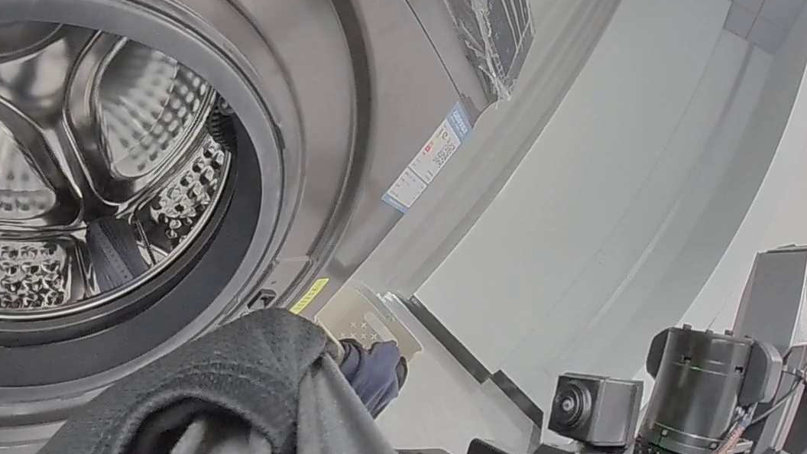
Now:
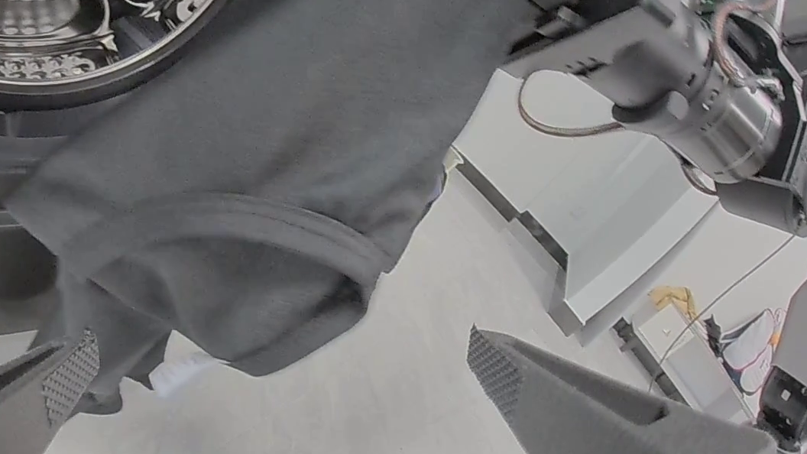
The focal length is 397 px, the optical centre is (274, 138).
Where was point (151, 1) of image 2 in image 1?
[125, 201]
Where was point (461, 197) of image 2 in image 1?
[428, 357]
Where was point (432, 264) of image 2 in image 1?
[394, 439]
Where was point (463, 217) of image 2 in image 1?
[431, 382]
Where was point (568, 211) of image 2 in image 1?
[540, 368]
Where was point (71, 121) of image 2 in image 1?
[35, 364]
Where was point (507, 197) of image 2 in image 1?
[476, 356]
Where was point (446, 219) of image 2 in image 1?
[413, 389]
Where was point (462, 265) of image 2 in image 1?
[426, 437]
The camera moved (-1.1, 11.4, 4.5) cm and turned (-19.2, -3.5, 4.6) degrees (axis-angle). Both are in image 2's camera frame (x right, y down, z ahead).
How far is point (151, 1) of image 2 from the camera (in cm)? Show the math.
Match in image 1: (125, 201)
Lens distortion: too large to triangulate
Estimated depth ≈ 54.7 cm
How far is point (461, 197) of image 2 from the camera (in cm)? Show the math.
Match in image 1: (428, 357)
Lens distortion: too large to triangulate
Estimated depth ≈ 196.6 cm
